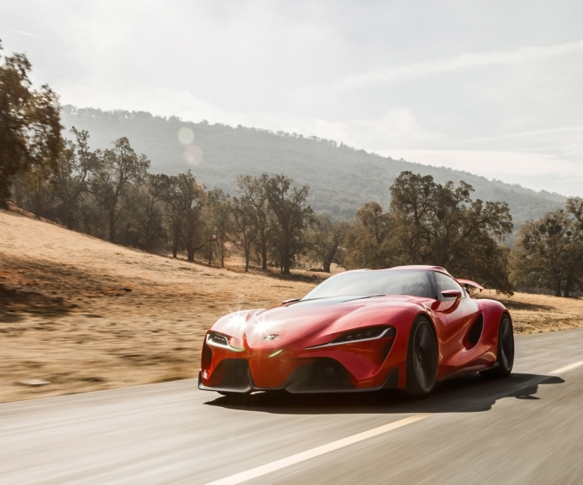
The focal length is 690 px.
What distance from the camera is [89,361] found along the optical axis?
9.37 metres

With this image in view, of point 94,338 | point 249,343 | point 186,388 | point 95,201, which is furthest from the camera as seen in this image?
point 95,201

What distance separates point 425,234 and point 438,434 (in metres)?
51.0

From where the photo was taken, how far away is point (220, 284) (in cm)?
4058

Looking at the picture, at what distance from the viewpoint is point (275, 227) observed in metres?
74.4

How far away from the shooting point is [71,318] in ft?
54.9

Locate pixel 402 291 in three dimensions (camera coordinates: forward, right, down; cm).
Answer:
(670, 108, 48)

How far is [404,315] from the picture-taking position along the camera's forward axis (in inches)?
225

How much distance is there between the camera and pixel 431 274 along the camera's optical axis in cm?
702

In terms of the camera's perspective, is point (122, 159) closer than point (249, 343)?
No

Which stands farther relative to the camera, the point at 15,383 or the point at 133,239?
the point at 133,239

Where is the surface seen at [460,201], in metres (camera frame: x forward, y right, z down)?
(55.20, 13.68, -3.29)

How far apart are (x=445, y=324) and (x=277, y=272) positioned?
6896 centimetres

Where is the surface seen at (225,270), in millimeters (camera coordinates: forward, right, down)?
(58842, -5513, 2357)

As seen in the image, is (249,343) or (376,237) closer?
(249,343)

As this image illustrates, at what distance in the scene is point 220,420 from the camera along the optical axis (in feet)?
16.5

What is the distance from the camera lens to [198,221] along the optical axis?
73858 mm

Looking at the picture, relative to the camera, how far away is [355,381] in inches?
211

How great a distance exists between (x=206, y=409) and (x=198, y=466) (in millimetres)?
1846

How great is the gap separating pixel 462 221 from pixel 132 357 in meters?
47.8

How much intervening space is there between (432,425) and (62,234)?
54364 mm

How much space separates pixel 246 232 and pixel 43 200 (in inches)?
933

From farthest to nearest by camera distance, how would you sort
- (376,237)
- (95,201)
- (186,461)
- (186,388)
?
(95,201)
(376,237)
(186,388)
(186,461)
